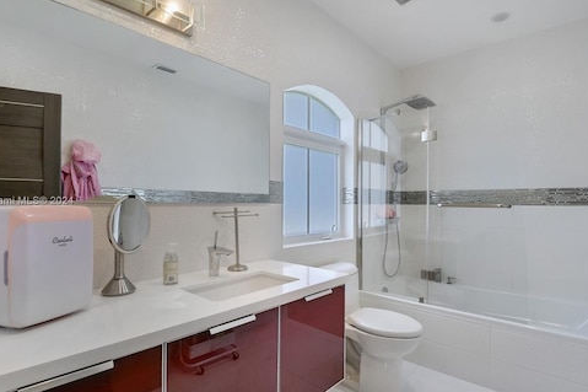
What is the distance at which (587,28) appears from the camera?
2.32 metres

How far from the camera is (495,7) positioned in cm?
226

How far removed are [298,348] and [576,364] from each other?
65.9 inches

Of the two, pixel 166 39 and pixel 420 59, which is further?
pixel 420 59

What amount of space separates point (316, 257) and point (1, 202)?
5.67 feet

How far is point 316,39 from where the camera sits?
7.76ft

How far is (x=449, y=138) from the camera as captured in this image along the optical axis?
2.97 m

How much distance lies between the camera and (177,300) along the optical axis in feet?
3.86

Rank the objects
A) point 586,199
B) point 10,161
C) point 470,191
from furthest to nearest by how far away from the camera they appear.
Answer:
1. point 470,191
2. point 586,199
3. point 10,161

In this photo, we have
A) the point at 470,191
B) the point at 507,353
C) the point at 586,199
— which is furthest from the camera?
the point at 470,191

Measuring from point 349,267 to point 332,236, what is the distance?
40 centimetres

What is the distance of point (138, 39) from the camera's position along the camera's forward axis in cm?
148

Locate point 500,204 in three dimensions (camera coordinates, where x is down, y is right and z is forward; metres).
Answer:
(0.08, 1.84, 2.64)

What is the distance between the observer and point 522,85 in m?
2.62

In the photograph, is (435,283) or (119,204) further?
(435,283)

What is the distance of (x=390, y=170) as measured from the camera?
2969mm

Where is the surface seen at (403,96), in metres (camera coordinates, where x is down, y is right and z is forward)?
(-1.11, 1.24, 3.40)

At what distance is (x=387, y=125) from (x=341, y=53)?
793mm

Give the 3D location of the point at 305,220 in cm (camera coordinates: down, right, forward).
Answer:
(20, 10, 251)

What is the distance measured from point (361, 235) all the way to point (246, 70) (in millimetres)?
1669

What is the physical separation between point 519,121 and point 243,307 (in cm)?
285

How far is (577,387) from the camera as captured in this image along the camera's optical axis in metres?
1.65

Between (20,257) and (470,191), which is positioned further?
(470,191)
